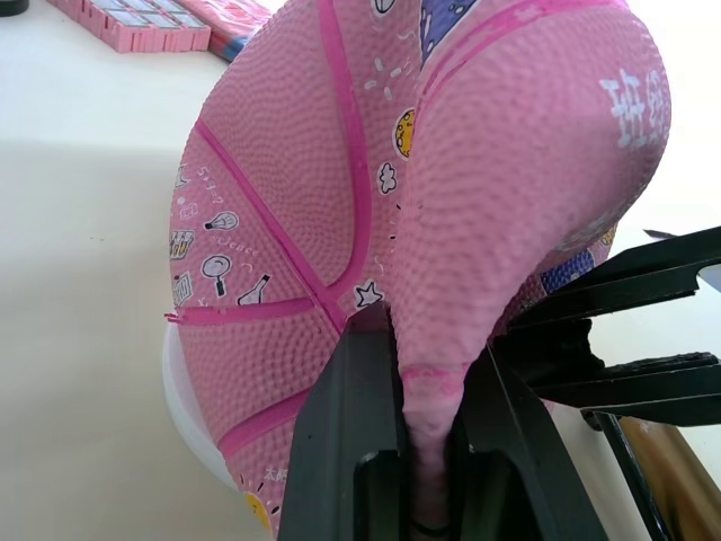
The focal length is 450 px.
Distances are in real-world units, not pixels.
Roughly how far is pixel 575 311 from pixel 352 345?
0.258 ft

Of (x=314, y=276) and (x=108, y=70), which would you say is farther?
(x=108, y=70)

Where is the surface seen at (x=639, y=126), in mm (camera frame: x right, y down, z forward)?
(39, -20, 62)

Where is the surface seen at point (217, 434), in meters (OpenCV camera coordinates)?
(-0.034, 0.039, 0.106)

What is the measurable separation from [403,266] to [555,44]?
3.7 cm

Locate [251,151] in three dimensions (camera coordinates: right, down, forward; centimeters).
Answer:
(-3.0, -3.2, 12.1)

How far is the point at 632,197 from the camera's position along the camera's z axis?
0.231 ft

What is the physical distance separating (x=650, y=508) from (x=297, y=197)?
19.1 centimetres

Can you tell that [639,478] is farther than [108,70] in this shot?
No

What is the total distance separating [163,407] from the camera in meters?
0.14

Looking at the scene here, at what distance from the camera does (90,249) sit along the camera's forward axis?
17.6 cm

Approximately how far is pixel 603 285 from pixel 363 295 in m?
0.06

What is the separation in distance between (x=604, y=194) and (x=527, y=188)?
14 millimetres

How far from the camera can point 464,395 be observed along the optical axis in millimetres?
61

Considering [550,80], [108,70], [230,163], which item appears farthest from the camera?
[108,70]

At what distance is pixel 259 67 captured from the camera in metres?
0.11

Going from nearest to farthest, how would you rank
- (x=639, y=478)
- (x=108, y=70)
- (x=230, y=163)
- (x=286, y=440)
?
(x=286, y=440) < (x=230, y=163) < (x=639, y=478) < (x=108, y=70)

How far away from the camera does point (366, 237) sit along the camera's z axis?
0.354 feet

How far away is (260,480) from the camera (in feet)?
0.32

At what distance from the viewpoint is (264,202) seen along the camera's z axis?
0.12 m

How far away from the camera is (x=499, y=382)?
0.06 meters

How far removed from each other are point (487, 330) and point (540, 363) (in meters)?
0.07

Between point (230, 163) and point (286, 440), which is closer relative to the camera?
point (286, 440)
